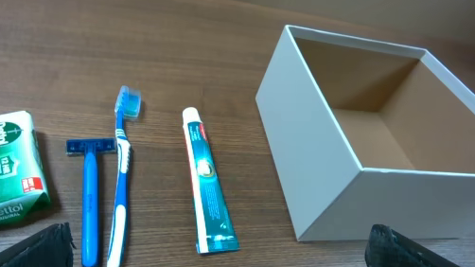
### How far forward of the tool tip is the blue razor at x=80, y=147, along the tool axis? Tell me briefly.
16.4 cm more.

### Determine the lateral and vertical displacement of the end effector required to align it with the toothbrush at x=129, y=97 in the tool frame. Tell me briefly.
Shift 9.7 cm to the left and 3.9 cm down.

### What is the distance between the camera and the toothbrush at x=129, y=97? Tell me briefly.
I'd estimate 32.2 cm.

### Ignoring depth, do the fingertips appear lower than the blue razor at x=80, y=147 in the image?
Yes.

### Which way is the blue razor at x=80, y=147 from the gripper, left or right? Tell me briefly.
That's left.

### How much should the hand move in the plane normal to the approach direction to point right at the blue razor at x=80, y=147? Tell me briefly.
It's 12.3 cm to the left and 5.9 cm down.

